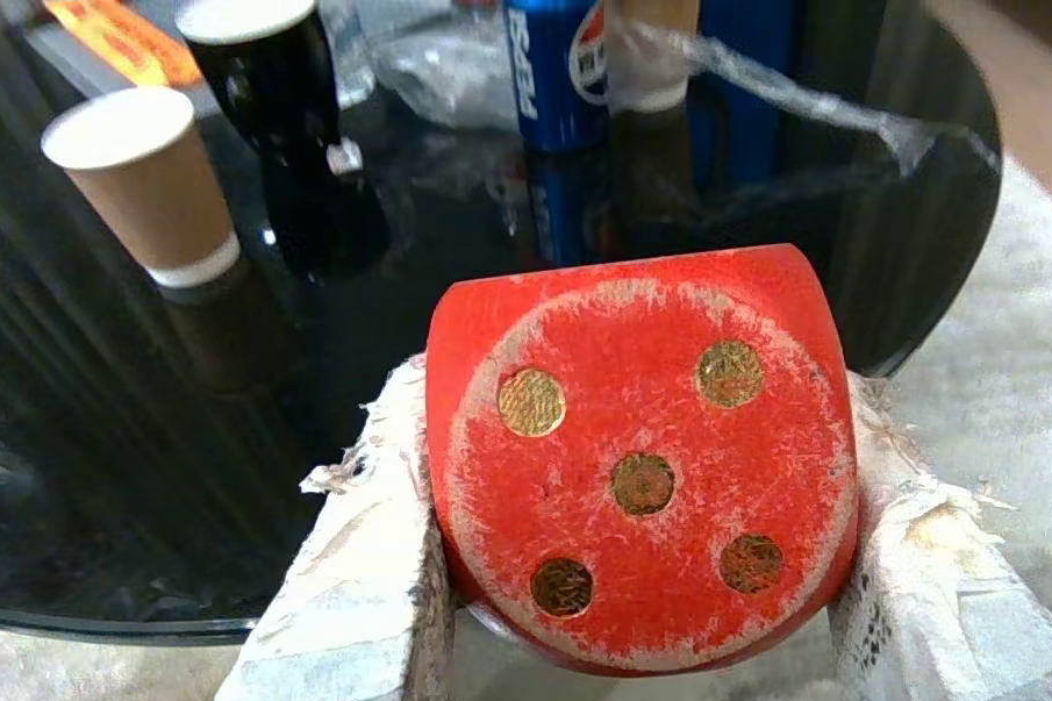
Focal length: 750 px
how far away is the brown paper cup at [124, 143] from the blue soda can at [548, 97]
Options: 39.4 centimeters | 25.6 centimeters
25.6 centimeters
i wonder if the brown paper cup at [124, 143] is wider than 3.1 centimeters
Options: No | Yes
Yes
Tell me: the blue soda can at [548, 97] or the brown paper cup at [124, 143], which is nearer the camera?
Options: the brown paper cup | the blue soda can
the brown paper cup
